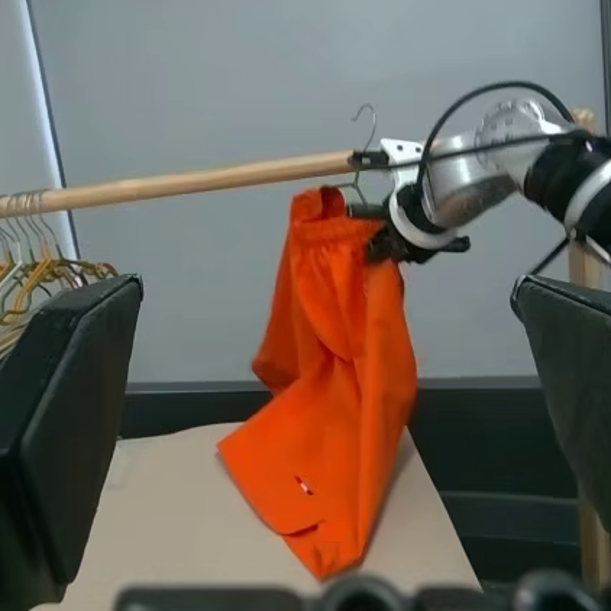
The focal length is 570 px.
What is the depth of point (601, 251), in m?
0.354
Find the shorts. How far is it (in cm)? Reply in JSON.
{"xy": [340, 380], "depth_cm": 58.3}
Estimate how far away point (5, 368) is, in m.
0.069
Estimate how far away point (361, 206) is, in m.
0.540
